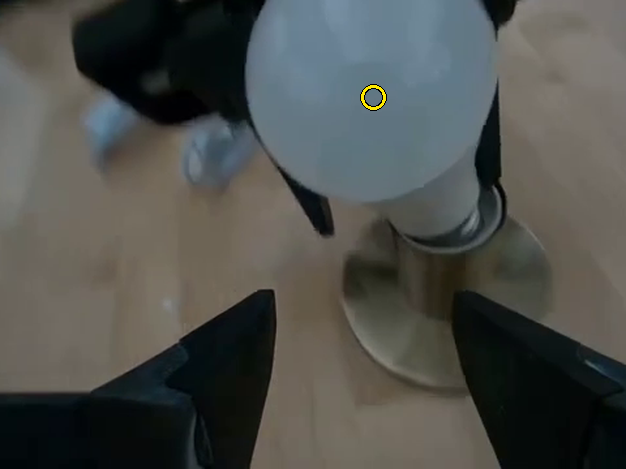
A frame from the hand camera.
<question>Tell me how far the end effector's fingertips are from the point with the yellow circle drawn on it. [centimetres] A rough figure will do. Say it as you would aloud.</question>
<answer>five centimetres</answer>
